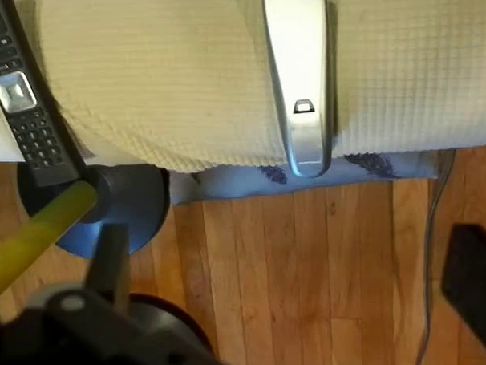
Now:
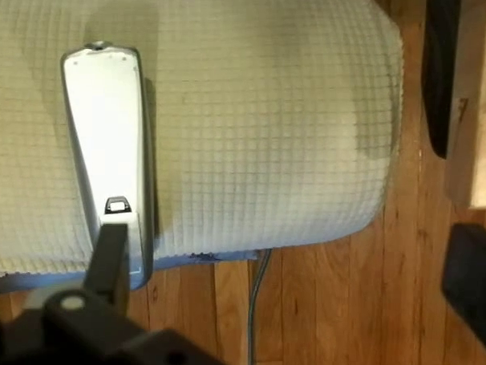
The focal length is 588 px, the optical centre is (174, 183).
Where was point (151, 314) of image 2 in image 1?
[328, 226]
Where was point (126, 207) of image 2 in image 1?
[310, 108]
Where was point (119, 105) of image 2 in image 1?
[307, 24]
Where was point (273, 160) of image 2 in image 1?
[441, 68]
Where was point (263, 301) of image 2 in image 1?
[443, 220]
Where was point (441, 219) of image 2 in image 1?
out of view
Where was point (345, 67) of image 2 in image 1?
out of view
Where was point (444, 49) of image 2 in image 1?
out of view
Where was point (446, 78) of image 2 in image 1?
out of view
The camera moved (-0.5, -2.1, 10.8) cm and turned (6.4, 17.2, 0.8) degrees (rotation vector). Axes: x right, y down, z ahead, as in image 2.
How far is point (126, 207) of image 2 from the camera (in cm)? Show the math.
Same point in image 1: (310, 108)
Lens distortion: small
Corrected for the turn = (310, 108) rotated by (-6.4, -17.2, -0.8) degrees = (130, 175)
Parallax in y = 175 - 207 = -32 px
Pixels from centre = 175 - 183 = -8 px
Depth = (focal length * move down - pixels from centre * move ahead) / parallax = (588 * (-2.1) - (-8) * 10.8) / (-32) = (-1234.8 - (-86.4)) / (-32) = -1148.4 / (-32) = 35.9 cm
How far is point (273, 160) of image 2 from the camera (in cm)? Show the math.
Same point in image 1: (441, 68)
Lens distortion: small
Corrected for the turn = (441, 68) rotated by (-6.4, -17.2, -0.8) degrees = (245, 140)
Parallax in x = 245 - 273 = -28 px
Pixels from centre = 245 - 174 = 71 px
Depth = (focal length * move right - pixels from centre * move ahead) / parallax = (588 * (-0.5) - 71 * 10.8) / (-28) = (-294 - 766.8) / (-28) = -1060.8 / (-28) = 37.9 cm
